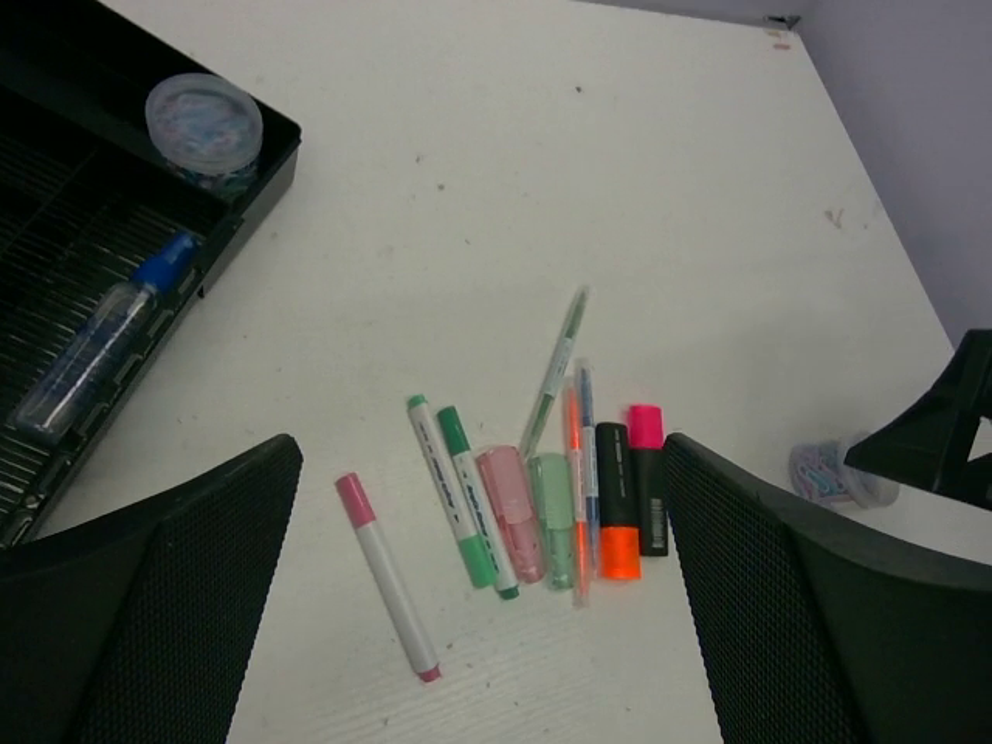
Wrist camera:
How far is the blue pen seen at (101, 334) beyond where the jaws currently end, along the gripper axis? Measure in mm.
Close to 134 millimeters.
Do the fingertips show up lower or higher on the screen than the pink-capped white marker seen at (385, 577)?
In the 2D image, the fingertips appear higher than the pink-capped white marker seen at (385, 577).
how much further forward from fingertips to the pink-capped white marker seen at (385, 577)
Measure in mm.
60 millimeters along the approach axis.
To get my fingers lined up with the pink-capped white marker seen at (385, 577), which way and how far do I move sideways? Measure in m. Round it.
Around 0.06 meters to the left.
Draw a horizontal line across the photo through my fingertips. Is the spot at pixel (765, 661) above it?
No.
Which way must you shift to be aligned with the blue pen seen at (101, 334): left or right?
The blue pen seen at (101, 334)? left.
